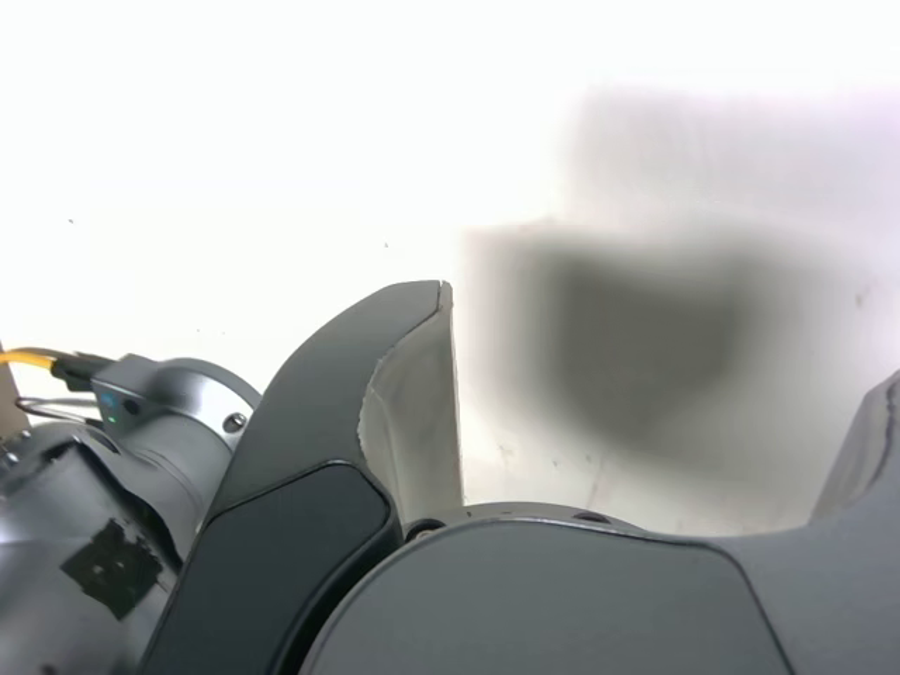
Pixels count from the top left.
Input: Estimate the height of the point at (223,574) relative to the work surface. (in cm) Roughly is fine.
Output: It's 19 cm up.
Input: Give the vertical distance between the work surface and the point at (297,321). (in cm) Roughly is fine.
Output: Its height is 0 cm.
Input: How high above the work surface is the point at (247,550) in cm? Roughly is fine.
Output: Its height is 19 cm.
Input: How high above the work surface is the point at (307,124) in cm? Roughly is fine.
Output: Its height is 0 cm.
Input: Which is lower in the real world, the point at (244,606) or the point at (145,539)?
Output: It's the point at (145,539).
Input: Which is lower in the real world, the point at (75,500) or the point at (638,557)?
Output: It's the point at (75,500).
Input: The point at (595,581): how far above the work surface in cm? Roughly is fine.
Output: It's 18 cm up.
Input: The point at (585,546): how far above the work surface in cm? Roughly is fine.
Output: Its height is 18 cm.
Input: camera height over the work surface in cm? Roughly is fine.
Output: It's 22 cm up.
